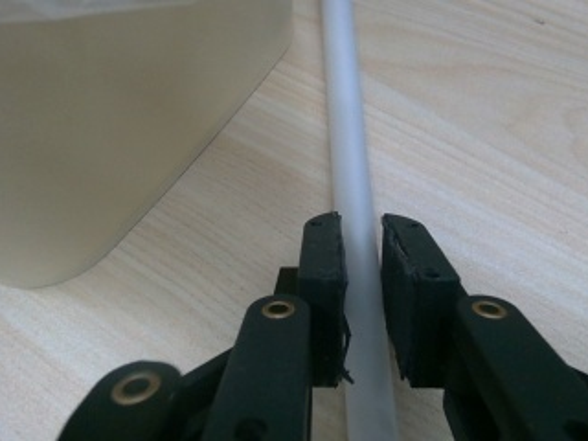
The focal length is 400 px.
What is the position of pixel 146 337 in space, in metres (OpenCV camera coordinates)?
(-0.039, 0.031, 0.111)

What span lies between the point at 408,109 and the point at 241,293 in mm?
84

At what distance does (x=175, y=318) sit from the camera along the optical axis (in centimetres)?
11.2

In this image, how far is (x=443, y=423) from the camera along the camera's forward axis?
88 mm

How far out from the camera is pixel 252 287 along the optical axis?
11.4cm

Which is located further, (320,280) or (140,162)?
(140,162)

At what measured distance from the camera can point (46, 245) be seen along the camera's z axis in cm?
10.2

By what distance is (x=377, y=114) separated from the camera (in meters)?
0.137

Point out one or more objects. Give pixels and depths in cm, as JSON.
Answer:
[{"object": "thin white stick", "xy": [348, 138], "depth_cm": 12.5}, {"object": "translucent plastic bin", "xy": [76, 138], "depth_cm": 8.7}]

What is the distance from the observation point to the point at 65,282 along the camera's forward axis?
11.9 cm

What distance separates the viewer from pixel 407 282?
7.5 cm

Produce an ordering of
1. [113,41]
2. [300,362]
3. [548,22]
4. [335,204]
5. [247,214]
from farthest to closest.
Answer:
[548,22] → [247,214] → [335,204] → [113,41] → [300,362]

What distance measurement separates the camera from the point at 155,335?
0.111 meters

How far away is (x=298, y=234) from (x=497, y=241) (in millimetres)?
59

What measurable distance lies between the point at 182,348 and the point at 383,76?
11.3 centimetres

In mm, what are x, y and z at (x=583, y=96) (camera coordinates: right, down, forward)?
(104, -45, 134)

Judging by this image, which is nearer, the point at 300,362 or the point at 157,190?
the point at 300,362

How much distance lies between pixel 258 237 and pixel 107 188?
42mm
